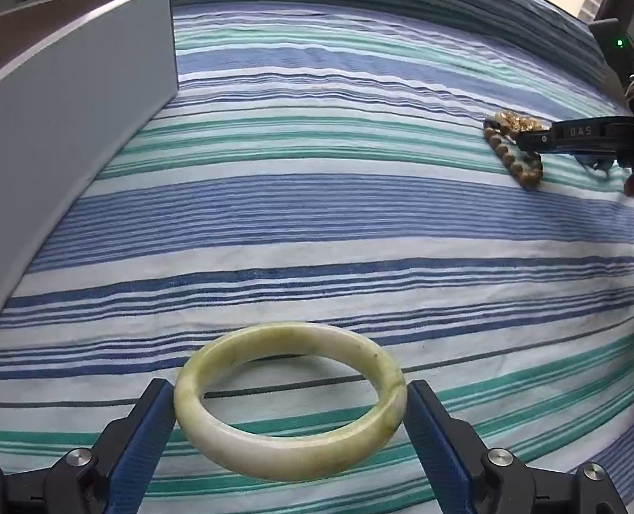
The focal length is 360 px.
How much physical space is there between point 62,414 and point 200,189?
14.4 cm

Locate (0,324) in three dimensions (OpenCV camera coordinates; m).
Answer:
(-0.168, 0.031, 0.132)

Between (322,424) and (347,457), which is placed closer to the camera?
(347,457)

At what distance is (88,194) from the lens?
0.619ft

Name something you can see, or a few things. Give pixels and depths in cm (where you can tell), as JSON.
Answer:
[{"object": "grey box", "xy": [2, 186], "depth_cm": 12.5}, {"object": "striped bedspread", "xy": [320, 232], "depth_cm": 19.6}, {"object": "pale green bangle", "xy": [291, 400]}]

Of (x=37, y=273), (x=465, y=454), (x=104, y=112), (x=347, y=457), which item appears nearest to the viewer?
(x=465, y=454)

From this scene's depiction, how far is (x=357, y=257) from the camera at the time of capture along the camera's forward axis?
190mm

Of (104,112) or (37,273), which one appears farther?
(104,112)

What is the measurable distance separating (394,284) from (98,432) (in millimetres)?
160

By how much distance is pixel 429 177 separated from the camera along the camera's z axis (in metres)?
0.240

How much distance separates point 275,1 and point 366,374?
1.797 ft

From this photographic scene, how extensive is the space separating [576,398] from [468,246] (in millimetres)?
119

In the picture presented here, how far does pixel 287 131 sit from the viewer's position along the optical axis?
0.244 meters

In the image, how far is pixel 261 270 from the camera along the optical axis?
6.92 inches

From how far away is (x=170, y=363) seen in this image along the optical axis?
14.1 cm

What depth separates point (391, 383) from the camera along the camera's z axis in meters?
0.113

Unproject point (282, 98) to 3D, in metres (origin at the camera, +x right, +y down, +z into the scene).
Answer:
(-0.026, -0.130, 0.269)

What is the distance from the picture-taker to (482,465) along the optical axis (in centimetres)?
6.8
